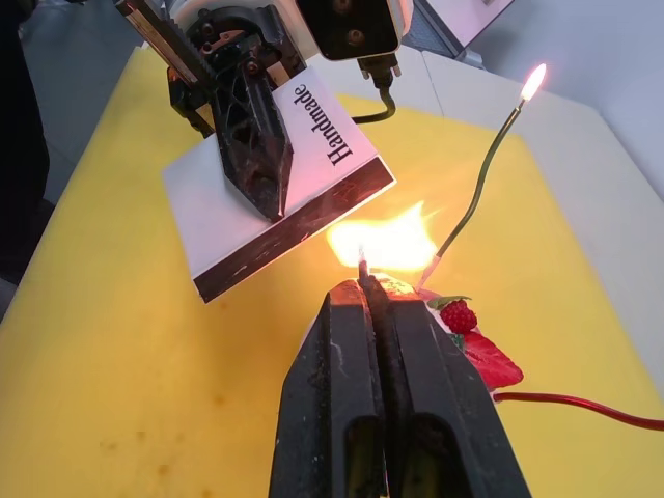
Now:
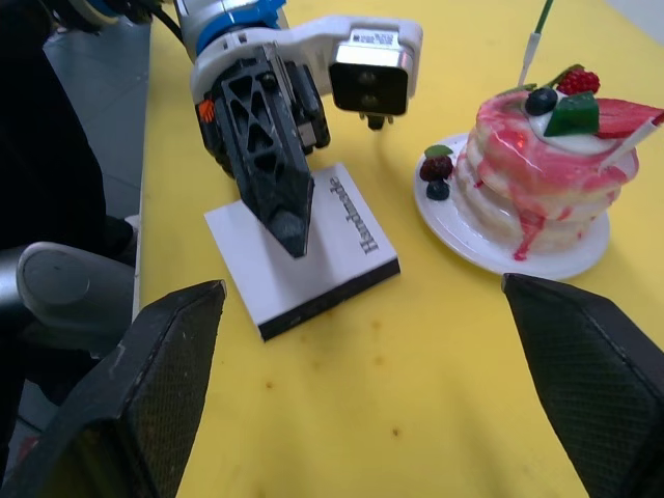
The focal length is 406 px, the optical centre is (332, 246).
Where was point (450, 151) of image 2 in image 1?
hidden
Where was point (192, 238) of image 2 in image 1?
[74, 339]
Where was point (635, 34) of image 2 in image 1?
[562, 217]
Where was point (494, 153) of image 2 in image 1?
hidden
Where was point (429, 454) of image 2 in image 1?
out of view
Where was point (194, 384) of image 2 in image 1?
on the gripper
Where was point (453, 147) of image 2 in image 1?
hidden
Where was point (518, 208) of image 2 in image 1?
hidden
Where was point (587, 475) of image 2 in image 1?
on the gripper
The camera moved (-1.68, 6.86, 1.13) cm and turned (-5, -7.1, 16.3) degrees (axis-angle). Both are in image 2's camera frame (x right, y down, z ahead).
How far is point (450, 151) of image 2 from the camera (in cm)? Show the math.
In image 1: hidden, so can't triangulate
Depth ≈ 26.7 cm
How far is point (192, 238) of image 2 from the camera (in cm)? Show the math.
In image 1: (74, 339)
Lens distortion: small
With the camera's turn undone = (74, 339) rotated by (5, 7.1, -16.3) degrees = (172, 354)
Disparity in y = 354 − 238 = 116 px
Pixels from centre = 354 − 246 = 108 px
Depth = (focal length × move down − pixels from centre × move ahead) / disparity = (406 × 6.86 − 108 × 1.13) / 116 = (2785.16 − 122.04) / 116 = 2663.12 / 116 = 23.0 cm
